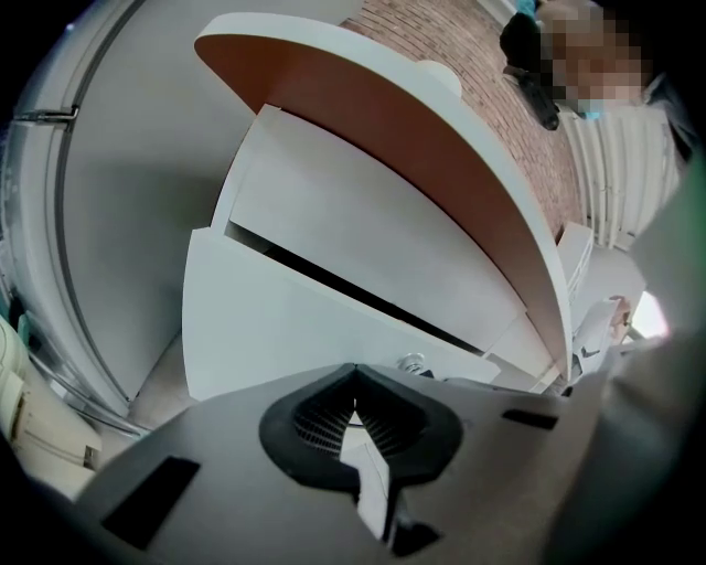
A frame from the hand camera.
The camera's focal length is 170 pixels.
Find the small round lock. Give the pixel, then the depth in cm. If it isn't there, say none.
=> 410,361, 11.8 cm
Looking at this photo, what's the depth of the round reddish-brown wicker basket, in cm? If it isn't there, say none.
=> none
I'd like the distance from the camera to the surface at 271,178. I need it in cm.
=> roughly 8.8 cm
